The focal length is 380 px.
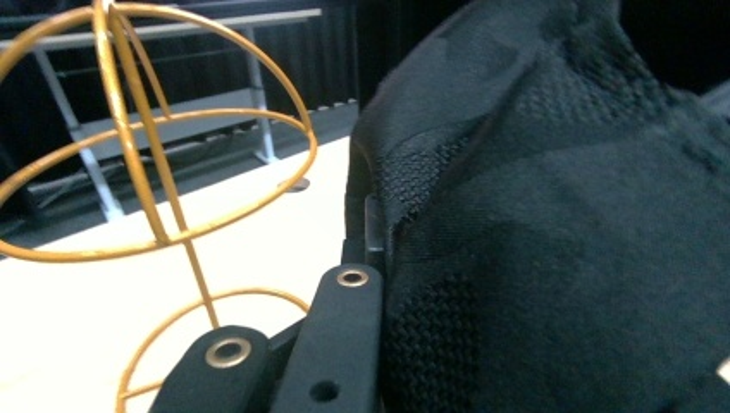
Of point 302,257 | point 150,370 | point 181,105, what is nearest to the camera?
point 150,370

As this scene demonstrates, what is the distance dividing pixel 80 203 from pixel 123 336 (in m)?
1.726

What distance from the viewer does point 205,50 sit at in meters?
1.902

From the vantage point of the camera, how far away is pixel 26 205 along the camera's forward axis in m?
1.331

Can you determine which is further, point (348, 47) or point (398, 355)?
point (348, 47)

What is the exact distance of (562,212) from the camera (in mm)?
57

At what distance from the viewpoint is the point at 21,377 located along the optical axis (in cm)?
29.4

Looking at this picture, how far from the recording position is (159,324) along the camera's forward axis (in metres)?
0.335

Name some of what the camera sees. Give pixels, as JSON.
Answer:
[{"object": "wire stand", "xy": [157, 197]}]

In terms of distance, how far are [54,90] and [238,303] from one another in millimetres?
1450

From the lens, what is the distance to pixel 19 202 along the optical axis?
1.335 m

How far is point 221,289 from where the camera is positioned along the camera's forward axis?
0.371 meters

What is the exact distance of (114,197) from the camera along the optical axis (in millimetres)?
1684

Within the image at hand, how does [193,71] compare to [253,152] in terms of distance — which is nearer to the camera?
[193,71]

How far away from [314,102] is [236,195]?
215.3 cm

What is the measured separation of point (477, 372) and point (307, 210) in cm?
44.0

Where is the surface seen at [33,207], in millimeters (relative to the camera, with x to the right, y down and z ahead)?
(-1197, 1, 1338)

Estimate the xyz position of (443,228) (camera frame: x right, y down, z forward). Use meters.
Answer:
(0.014, 0.004, 0.068)
